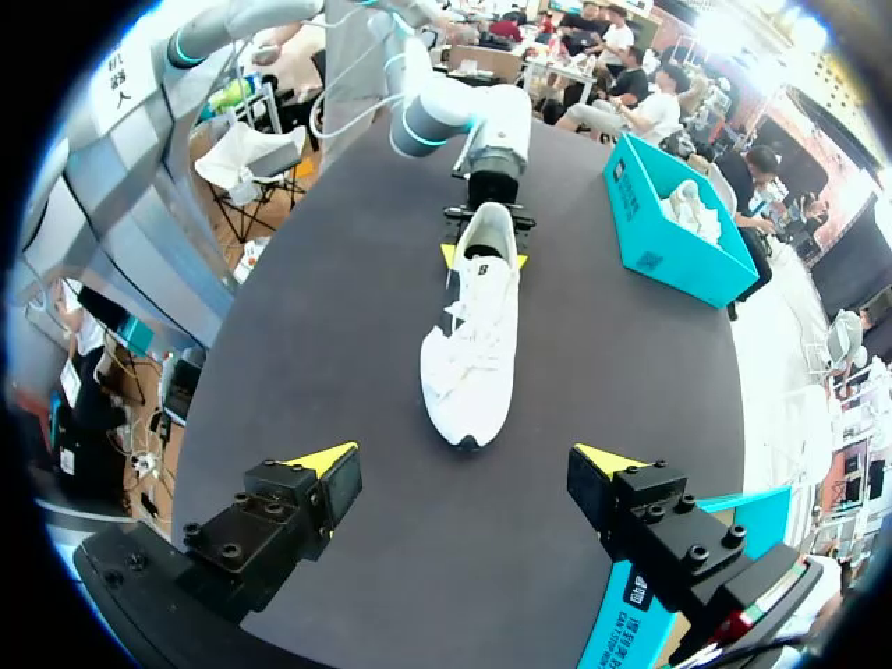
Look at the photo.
How broad is the shoe at pixel (468, 349)? Answer: 8.4 centimeters
What's the distance to the shoe at pixel (468, 349) from the camera position? Answer: 29.8 centimeters
